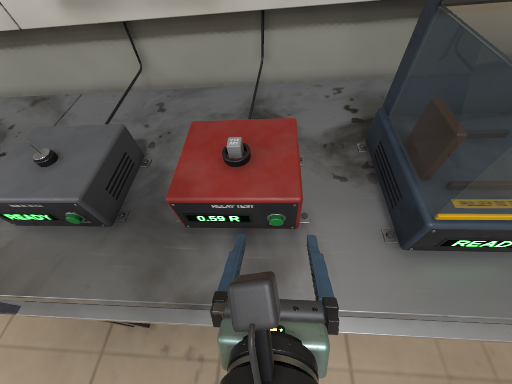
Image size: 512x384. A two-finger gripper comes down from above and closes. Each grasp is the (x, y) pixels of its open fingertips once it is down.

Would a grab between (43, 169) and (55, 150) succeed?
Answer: Yes

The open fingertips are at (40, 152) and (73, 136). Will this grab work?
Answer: No

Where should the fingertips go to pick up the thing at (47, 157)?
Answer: [[32, 168], [61, 150]]

